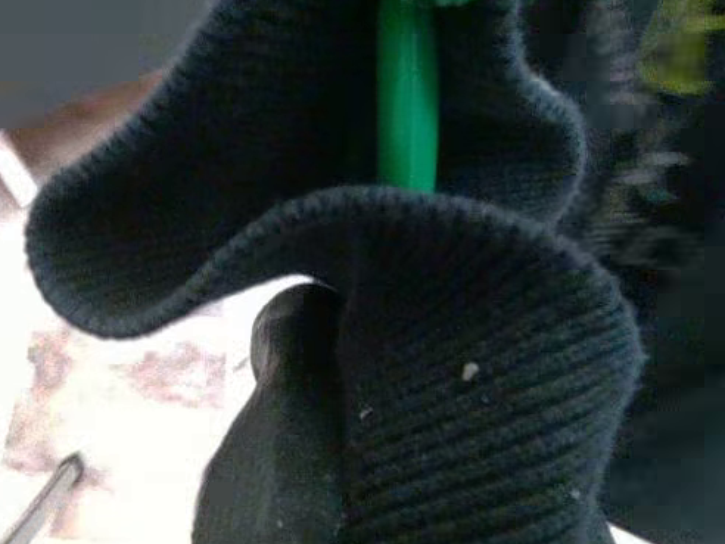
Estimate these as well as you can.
1. Is the separation between the surface at (404, 100) and the camera under 0.1 m? Answer yes or no.
Yes.
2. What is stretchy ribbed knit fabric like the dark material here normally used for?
It is normally used for clothing, such as cuffs, socks or hats.
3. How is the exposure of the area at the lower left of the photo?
It is overexposed, with much of it washed out to white.
4. Is the camera closer to the surface at (133, 357) than to the surface at (61, 493)? Answer yes or no.
No.
5. For this image, determine the depth of the green stem near (408, 103). Give it in m. Tell me briefly.
Depth: 0.061 m.
6. Give me the range from the camera to the surface at (80, 485). Give it in m. Answer in a sentence.
It's roughly 0.741 m from the lens.
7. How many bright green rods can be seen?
One
